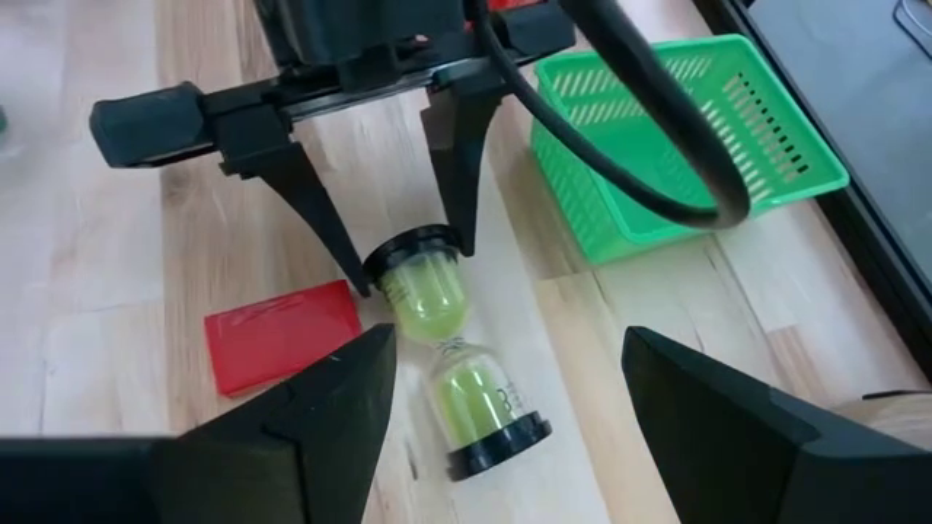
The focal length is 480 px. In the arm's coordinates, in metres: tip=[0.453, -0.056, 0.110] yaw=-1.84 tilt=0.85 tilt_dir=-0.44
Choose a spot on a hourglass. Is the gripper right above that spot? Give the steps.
Hourglass: pixel (453, 363)
Where the gripper would land: (444, 416)
Gap right in the picture ≈ 0.002 m
Gap up in the picture ≈ 0.022 m
Picture right, in the arm's axes = (cos(yaw), sin(yaw)) = (cos(-1.84), sin(-1.84)) = (-0.266, -0.964)
Picture up, in the arm's axes = (-sin(yaw), cos(yaw)) = (0.964, -0.266)
Move = gap right · picture right + gap up · picture up = 0.002 · (-0.266, -0.964) + 0.022 · (0.964, -0.266) = (0.021, -0.008) m
Target = tip + move = (0.453, -0.056) + (0.021, -0.008) = (0.474, -0.064) m
Length of the move = √(0.021² + (-0.008)²) = 0.022 m
Lined up (within 0.02 m)? 0.022 ≥ 0.02, so no
